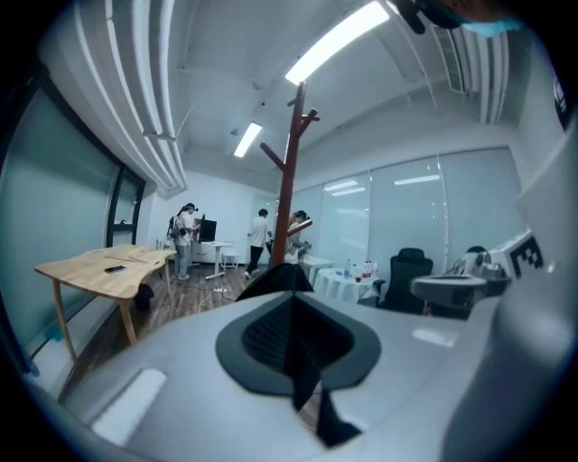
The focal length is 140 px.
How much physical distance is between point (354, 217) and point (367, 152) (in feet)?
4.517

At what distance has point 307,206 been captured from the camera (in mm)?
3495

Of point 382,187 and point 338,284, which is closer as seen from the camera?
point 338,284

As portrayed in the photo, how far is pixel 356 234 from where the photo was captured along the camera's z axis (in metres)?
2.269

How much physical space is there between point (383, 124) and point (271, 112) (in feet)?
7.456

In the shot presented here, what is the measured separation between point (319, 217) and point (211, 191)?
3.173 m

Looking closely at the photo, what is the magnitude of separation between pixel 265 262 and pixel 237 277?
1.458m

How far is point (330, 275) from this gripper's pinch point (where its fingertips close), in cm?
167.5

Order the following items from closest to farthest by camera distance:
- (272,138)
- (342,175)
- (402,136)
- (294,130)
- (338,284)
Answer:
(294,130)
(338,284)
(402,136)
(342,175)
(272,138)

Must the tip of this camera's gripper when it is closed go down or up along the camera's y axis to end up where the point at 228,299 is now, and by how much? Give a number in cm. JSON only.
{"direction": "down", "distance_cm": 117.9}

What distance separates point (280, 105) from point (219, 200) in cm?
301.9

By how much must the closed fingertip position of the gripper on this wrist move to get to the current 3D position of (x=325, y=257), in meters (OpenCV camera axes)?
(0.732, 0.578, 2.633)

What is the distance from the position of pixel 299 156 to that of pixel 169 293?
15.261 ft

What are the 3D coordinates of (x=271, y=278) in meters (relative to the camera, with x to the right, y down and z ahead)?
(-0.040, 0.111, 0.283)

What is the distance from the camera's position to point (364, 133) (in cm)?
235.2

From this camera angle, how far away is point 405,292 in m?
1.267

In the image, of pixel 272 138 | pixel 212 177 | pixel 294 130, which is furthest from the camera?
pixel 212 177

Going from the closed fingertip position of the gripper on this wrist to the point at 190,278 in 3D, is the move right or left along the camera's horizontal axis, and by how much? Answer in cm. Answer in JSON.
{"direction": "left", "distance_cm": 218.4}

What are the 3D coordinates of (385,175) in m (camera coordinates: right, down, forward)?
(1.619, -0.885, 1.960)

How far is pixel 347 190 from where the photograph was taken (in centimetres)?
256.4

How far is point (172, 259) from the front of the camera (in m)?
3.000

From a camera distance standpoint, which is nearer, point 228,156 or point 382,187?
point 382,187

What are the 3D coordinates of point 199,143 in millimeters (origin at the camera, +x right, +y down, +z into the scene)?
(-2621, -2417, 3140)

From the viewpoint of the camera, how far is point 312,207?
3309 mm

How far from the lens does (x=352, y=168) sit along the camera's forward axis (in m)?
2.536

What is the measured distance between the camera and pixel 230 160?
155.59 inches

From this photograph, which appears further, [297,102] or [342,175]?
[342,175]
